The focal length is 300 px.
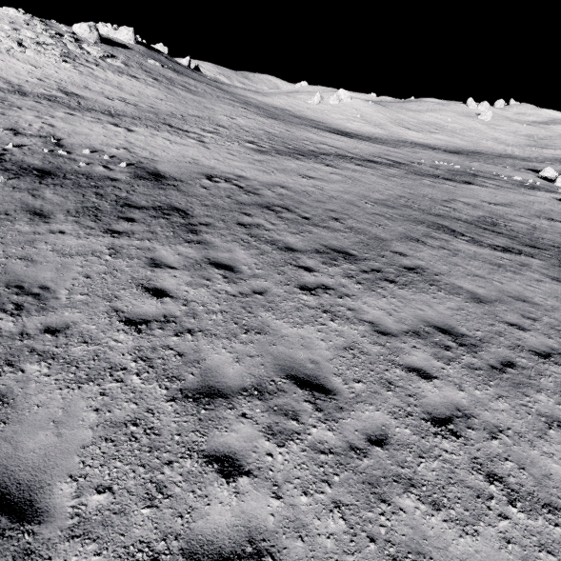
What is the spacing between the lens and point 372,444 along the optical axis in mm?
4587

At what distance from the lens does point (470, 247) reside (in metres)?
12.7

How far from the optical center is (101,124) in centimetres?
2059

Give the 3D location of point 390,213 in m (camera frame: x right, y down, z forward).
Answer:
(5.30, -3.21, 14.79)

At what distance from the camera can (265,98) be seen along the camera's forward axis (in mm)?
64537

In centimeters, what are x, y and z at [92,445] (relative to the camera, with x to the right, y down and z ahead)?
(-245, 216, 395)

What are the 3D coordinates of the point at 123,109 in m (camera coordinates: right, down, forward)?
(-13.10, -14.28, 25.84)

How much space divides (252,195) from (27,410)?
11.3 metres

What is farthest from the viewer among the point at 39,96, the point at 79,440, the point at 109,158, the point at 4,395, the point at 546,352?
the point at 39,96

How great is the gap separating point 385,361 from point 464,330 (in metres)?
2.85

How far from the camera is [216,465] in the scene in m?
3.98

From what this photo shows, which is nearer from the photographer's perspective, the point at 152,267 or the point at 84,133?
the point at 152,267

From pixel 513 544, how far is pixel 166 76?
185 feet

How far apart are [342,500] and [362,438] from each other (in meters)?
0.99

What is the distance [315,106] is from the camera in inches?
2688

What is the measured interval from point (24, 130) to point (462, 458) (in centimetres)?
2266

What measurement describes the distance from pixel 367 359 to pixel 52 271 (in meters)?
7.13

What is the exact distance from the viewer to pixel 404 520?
3.78 metres

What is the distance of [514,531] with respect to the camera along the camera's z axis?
3.87 metres

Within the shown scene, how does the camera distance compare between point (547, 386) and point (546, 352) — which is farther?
point (546, 352)

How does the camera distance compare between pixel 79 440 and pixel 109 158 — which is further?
pixel 109 158

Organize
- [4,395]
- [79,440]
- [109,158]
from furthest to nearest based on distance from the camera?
[109,158], [4,395], [79,440]

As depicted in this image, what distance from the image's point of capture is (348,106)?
228 ft
